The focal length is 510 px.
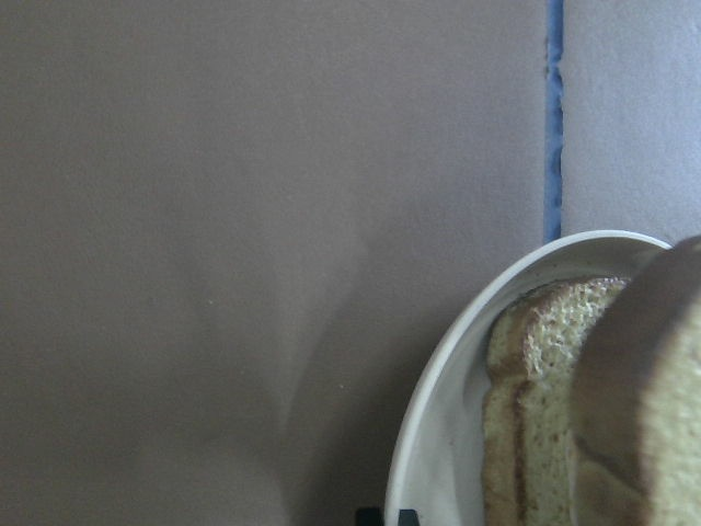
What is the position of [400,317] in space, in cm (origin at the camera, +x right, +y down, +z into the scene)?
(1.9, 2.0, 19.6)

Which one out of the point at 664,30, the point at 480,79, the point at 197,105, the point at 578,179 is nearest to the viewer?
the point at 197,105

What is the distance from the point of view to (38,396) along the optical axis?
0.486ft

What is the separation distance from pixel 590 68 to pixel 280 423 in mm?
217

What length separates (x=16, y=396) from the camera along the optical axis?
0.477 feet

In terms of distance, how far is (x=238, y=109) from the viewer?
0.174m

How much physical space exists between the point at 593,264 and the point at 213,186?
0.524 feet

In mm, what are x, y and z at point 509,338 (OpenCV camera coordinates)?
(57, 26, 183)

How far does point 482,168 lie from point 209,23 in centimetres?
12.0

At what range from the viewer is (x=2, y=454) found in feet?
0.470

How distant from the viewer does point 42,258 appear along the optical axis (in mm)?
149

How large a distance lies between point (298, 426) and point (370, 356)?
1.42 inches

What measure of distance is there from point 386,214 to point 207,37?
8.7 centimetres

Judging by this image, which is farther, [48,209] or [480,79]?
[480,79]

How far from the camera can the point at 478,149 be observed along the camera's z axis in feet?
0.708

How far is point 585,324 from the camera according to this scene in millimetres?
183

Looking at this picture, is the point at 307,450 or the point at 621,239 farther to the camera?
the point at 621,239

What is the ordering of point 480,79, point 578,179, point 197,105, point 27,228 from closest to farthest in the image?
point 27,228, point 197,105, point 480,79, point 578,179

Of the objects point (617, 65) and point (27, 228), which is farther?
point (617, 65)

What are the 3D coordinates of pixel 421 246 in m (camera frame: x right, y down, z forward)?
(0.028, -0.008, 0.202)

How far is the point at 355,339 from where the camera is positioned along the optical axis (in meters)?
0.186

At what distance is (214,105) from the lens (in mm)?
171
